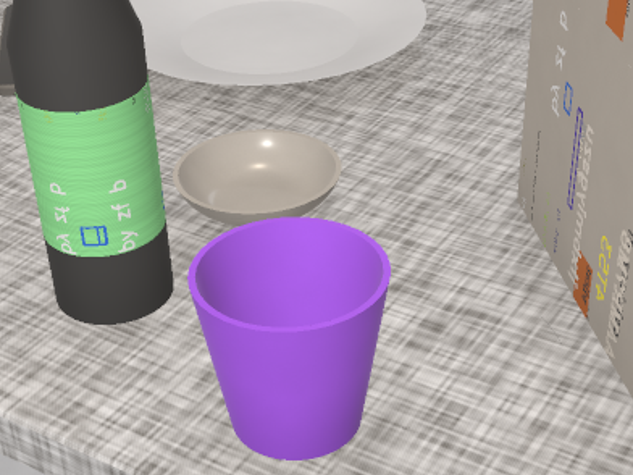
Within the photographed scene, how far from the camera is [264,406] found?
484mm

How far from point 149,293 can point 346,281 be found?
4.64 inches

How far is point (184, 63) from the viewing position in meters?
0.818

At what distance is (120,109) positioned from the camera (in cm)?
53.5

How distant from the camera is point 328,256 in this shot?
521mm

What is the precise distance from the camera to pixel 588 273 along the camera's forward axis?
0.571 metres

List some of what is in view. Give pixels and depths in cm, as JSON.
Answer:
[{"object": "bowl", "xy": [257, 175], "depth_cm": 69.9}, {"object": "cup", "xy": [293, 367], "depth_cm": 46.6}, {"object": "plate", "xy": [275, 21], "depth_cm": 88.4}]

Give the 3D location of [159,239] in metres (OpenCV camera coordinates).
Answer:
(-0.076, 0.001, 0.585)

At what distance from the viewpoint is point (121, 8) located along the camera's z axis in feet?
1.725

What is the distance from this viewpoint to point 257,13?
898 mm

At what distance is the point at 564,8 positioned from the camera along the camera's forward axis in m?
0.569

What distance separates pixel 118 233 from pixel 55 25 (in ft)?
0.336

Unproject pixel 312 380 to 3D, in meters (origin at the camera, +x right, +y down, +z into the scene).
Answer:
(-0.002, 0.056, 0.472)

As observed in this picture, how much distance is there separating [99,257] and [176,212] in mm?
113
